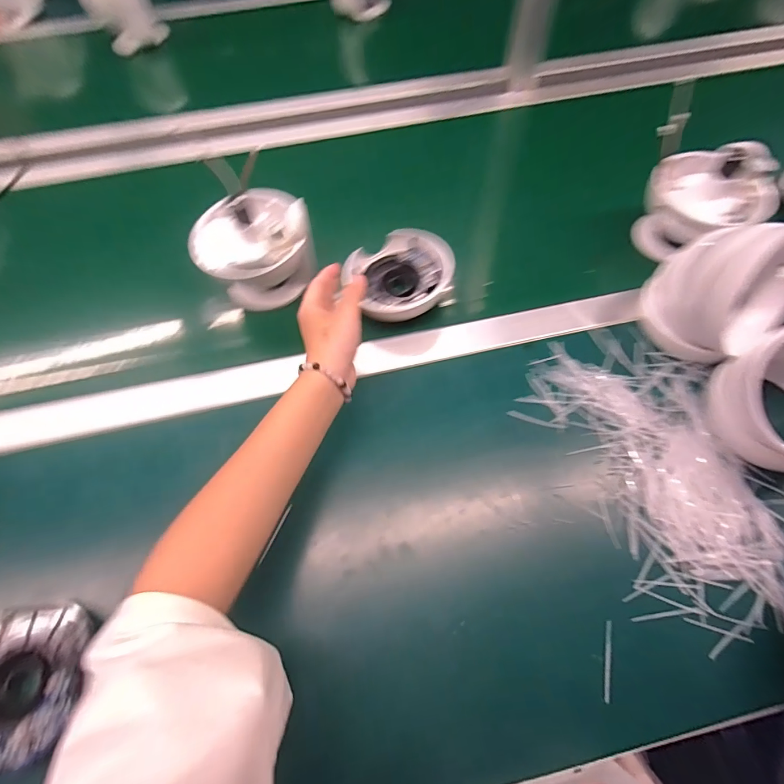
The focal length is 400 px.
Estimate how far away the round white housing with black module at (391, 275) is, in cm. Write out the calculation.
Edge pixels: (342, 275), (454, 275)
True size ≈ 13.1 cm
Size in the image = 454 - 342 = 112 px
Distance from the camera = focal length * true size / size in the image = 400 * 13.1 / 112 = 46.8 cm
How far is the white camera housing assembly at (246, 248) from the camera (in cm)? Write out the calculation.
Edge pixels: (188, 249), (314, 250)
True size ≈ 14.5 cm
Size in the image = sqrt((314 - 188)^2 + (250 - 249)^2) = 126 px
Distance from the camera = focal length * true size / size in the image = 400 * 14.5 / 126 = 46.0 cm
